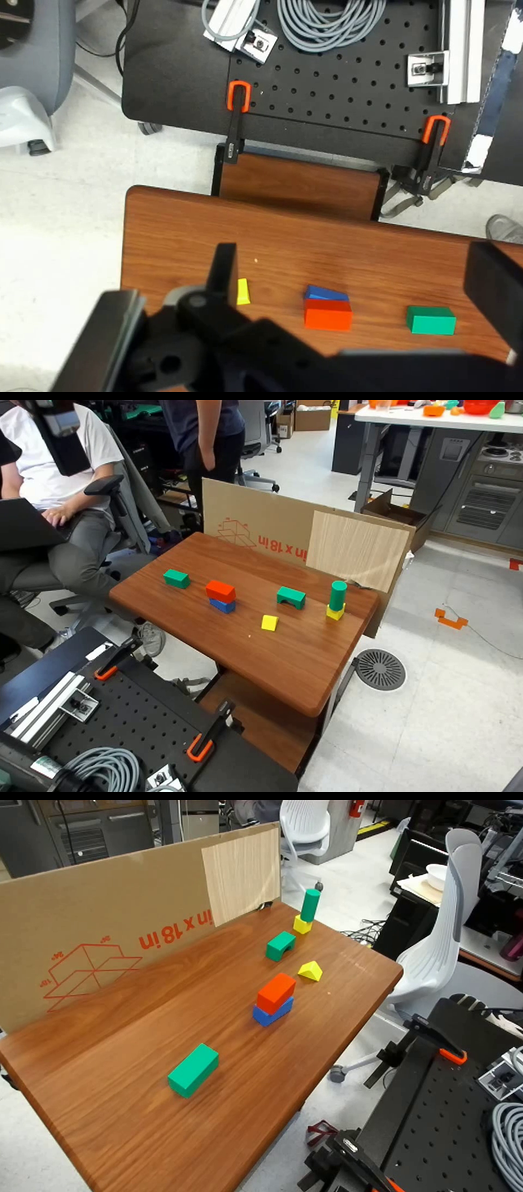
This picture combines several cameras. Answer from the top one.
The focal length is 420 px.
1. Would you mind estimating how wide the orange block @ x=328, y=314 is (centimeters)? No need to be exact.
Roughly 4 centimeters
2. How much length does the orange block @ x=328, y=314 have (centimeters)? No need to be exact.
Roughly 7 centimeters
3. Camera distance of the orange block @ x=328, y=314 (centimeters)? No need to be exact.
Roughly 59 centimeters
